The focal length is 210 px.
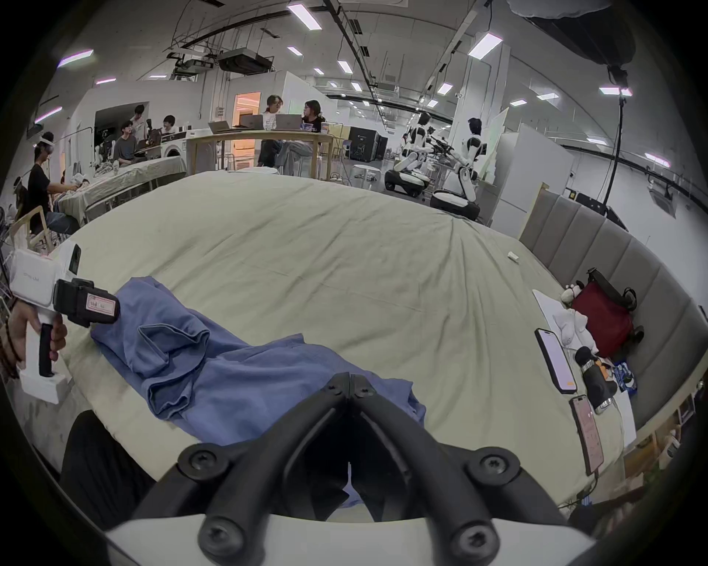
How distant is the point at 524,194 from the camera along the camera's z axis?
2.15 metres

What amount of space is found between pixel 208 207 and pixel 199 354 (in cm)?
57.0

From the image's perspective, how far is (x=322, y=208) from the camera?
2.102 ft

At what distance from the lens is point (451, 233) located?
68.9 centimetres

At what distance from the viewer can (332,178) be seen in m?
3.25

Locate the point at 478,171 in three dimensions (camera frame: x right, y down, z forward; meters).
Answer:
(1.915, -1.729, 2.584)

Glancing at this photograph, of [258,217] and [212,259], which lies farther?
[258,217]

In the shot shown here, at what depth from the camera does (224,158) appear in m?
2.21

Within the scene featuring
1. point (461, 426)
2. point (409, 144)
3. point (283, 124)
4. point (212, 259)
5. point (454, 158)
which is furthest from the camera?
point (409, 144)

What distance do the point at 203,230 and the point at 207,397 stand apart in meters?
0.44

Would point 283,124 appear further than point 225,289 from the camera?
Yes

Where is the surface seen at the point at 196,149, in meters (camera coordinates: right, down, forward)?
(-1.808, -1.539, 1.624)

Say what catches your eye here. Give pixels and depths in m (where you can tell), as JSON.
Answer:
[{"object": "red bag", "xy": [600, 321]}, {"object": "shirt", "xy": [267, 376], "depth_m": 0.146}]

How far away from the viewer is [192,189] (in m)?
0.70

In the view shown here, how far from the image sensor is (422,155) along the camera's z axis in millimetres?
3036

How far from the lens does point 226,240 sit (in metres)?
0.40

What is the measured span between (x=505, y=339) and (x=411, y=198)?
3430 millimetres

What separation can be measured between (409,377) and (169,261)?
0.46 metres
